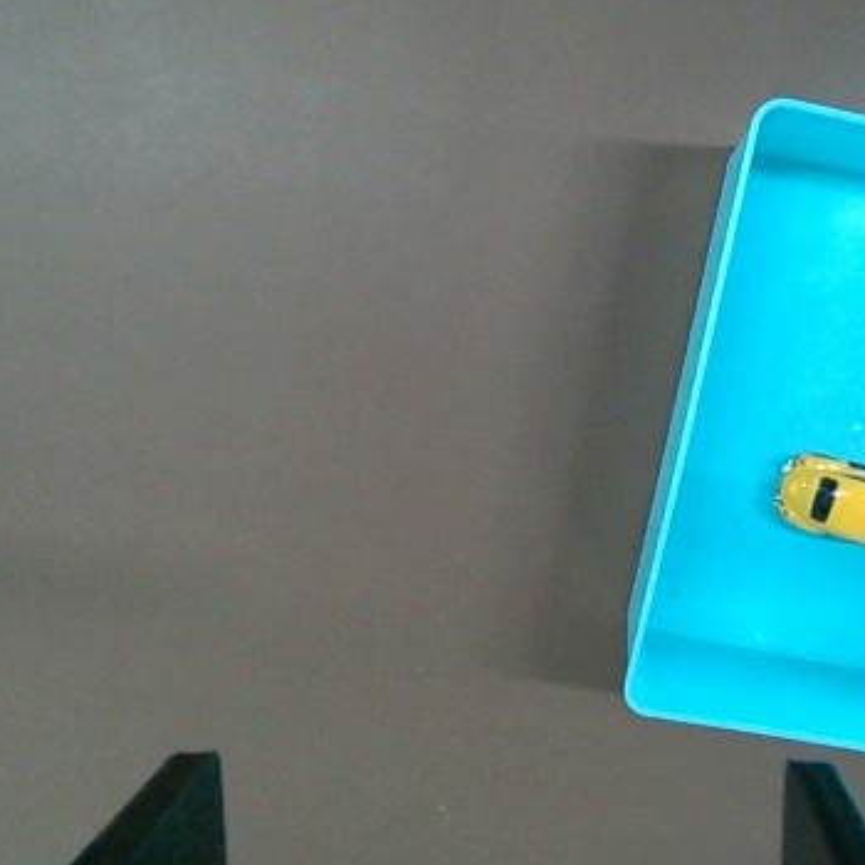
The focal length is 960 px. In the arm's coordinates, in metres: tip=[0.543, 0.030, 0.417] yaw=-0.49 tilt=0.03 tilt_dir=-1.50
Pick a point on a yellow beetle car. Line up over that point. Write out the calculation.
Yellow beetle car: at (834, 497)
Going straight down, the gripper lands at: (537, 432)
Offset right in the image ≈ 0.171 m
Offset up in the image ≈ -0.034 m
Image right, in the arm's axes = (cos(yaw), sin(yaw)) = (cos(-0.49), sin(-0.49)) = (0.882, -0.471)
Image up, in the arm's axes = (-sin(yaw), cos(yaw)) = (0.471, 0.882)
Move = offset right × image right + offset up × image up = 0.171 × (0.882, -0.471) + (-0.034) × (0.471, 0.882) = (0.135, -0.111) m
Goal = tip + move = (0.543, 0.030) + (0.135, -0.111) = (0.678, -0.081) m
Distance to move = √(0.135² + (-0.111)²) = 0.175 m
Lined up already (within 0.02 m)? 0.175 ≥ 0.02, so no
